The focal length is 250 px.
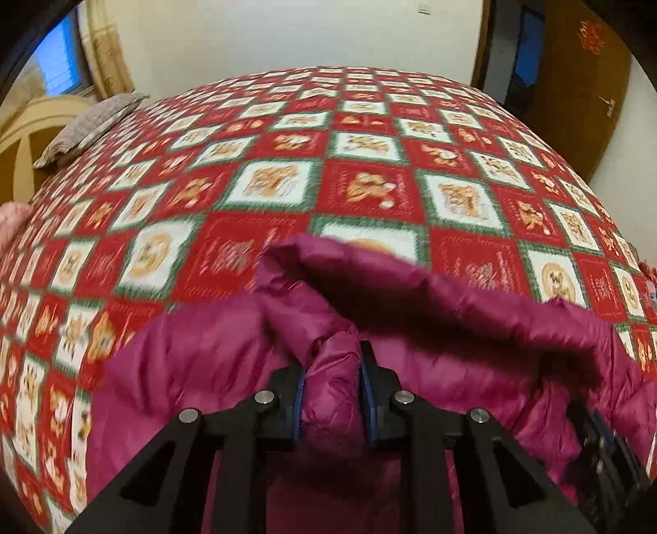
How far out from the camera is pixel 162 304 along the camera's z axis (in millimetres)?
163

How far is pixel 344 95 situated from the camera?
44.1 cm

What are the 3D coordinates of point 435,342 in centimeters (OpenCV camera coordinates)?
(5.5, 3.1, 12.2)

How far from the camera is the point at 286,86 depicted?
0.508 m

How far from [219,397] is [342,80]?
0.771 metres

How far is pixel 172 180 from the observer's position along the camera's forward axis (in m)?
0.262

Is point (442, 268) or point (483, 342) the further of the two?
point (442, 268)

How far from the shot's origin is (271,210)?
21.5 centimetres

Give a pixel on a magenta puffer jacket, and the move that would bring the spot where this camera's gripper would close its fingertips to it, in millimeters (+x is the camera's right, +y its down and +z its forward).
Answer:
(431, 328), offset (54, -11, -5)

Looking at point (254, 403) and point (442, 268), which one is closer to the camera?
point (254, 403)

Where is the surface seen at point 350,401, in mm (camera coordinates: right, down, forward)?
(7, 43, 86)

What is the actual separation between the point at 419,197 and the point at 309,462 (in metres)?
0.233

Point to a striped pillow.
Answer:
[86, 127]

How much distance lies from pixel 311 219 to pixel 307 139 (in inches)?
6.60

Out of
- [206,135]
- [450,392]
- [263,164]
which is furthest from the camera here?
[206,135]

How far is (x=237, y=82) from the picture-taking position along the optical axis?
2.089 feet

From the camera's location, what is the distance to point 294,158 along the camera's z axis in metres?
0.266

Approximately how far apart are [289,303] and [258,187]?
0.170m

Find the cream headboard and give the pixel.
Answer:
(24,136)

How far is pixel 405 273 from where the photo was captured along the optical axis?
11.4 cm
